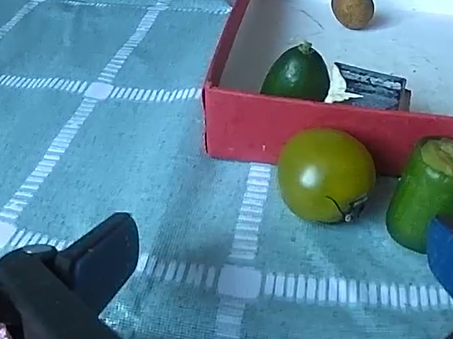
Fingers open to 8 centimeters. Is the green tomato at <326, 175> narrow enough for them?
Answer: Yes
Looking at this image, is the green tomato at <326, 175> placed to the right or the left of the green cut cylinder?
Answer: Left
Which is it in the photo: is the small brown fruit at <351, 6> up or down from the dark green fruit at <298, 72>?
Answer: Up
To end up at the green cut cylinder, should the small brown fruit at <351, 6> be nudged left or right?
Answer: Right
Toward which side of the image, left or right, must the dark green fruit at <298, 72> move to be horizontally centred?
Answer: Left
